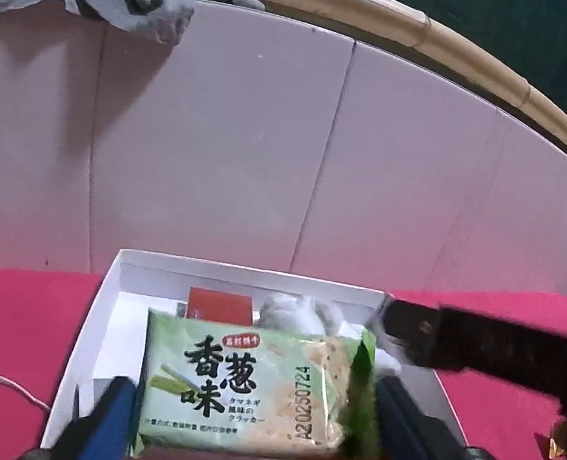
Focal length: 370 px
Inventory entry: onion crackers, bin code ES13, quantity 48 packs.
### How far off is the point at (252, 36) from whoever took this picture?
Approximately 26.2 centimetres.

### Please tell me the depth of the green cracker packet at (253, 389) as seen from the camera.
Approximately 10.0 centimetres.

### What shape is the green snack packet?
Roughly rectangular

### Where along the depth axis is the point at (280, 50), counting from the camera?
Approximately 27.3 centimetres.

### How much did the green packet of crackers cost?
The photo doesn't show a price, so I can't tell.

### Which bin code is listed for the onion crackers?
Bin code ES13

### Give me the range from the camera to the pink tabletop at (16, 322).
Approximately 22.9 centimetres.

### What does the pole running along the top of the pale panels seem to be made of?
It looks like bamboo.

